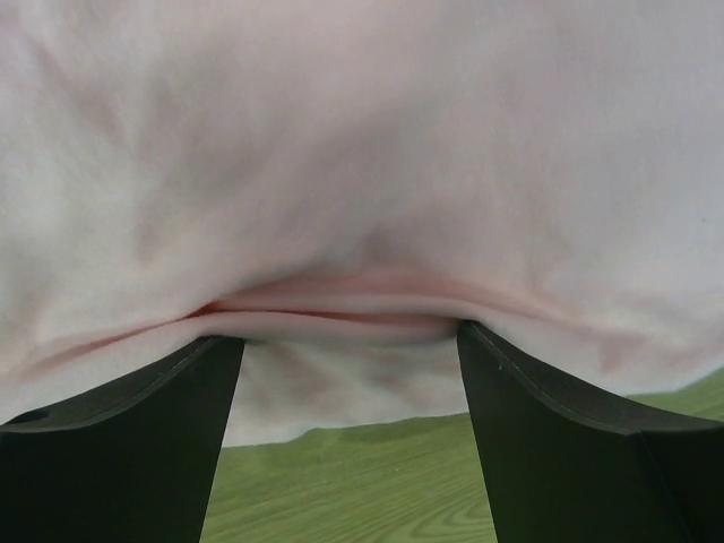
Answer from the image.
the surface at (x=525, y=169) z-depth ... 13.8 centimetres
distance from the surface at (x=42, y=27) to the surface at (x=588, y=28) ... 14.2 centimetres
distance from camera to the surface at (x=397, y=100) ... 12.4 centimetres
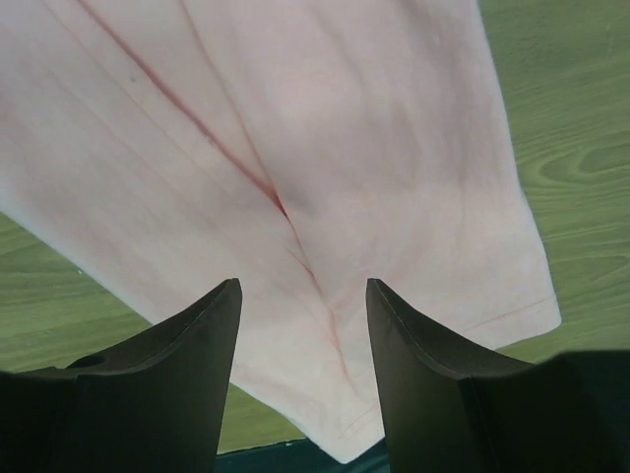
the surface at (x=93, y=162) z-depth ... 18.2 centimetres
distance from the surface at (x=520, y=160) to the surface at (x=93, y=162) ... 22.0 centimetres
distance from camera to the surface at (x=301, y=50) ... 17.3 centimetres
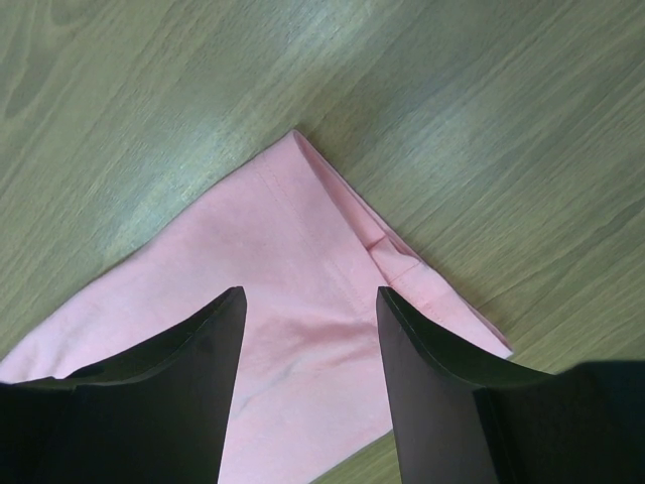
the surface at (x=585, y=193) z-depth ... 22.2 centimetres
distance from the surface at (x=418, y=151) to the surface at (x=447, y=192) ... 2.9 centimetres
distance from camera to the surface at (x=418, y=151) ... 21.3 centimetres
